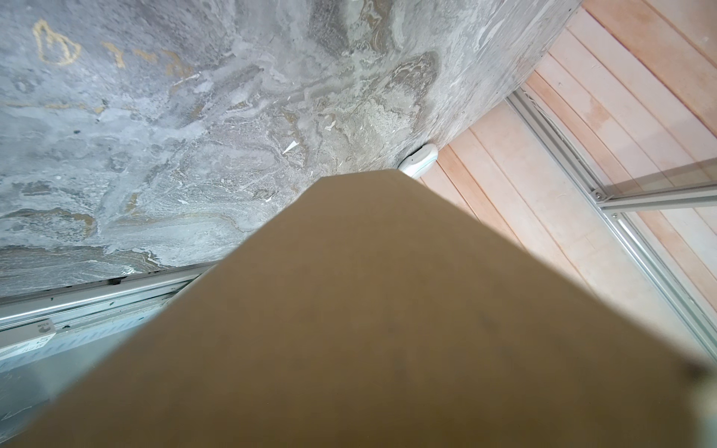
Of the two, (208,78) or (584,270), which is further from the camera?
(584,270)

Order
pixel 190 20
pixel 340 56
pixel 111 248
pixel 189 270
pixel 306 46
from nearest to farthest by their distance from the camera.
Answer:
pixel 190 20
pixel 306 46
pixel 340 56
pixel 111 248
pixel 189 270

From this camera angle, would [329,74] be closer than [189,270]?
Yes

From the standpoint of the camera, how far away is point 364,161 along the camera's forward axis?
1.406 feet

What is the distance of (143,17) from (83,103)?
5.0 cm

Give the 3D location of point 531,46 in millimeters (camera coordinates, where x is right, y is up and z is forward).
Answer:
(330, 315, 458)

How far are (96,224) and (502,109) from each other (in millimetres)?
901

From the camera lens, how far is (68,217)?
16.9cm

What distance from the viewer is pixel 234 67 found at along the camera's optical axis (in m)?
0.153

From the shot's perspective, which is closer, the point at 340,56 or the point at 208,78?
the point at 208,78

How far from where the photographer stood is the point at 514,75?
54.8 centimetres

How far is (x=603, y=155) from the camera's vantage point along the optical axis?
612mm

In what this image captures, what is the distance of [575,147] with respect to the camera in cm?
67.1

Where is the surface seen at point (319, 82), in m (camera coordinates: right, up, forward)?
(-0.026, 0.115, 0.208)

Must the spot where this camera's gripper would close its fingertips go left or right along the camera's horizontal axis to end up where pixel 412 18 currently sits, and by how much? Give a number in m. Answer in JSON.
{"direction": "right", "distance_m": 0.053}

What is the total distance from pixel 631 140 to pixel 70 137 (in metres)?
0.844

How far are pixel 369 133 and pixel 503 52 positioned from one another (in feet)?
0.868

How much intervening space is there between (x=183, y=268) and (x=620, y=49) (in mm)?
787

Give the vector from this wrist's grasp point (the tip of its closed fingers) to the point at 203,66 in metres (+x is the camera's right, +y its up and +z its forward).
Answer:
(-0.083, 0.138, 0.048)

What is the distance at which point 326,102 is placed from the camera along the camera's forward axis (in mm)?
235

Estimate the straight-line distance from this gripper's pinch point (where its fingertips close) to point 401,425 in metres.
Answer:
0.033

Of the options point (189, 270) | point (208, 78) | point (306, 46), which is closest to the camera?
point (208, 78)

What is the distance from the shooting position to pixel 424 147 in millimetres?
564

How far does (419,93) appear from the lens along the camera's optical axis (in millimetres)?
341

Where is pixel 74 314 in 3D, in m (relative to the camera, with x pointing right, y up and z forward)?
(-0.301, -0.084, 0.273)

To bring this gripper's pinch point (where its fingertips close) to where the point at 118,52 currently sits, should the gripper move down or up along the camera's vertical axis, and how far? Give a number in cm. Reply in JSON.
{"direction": "up", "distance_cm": 12.7}
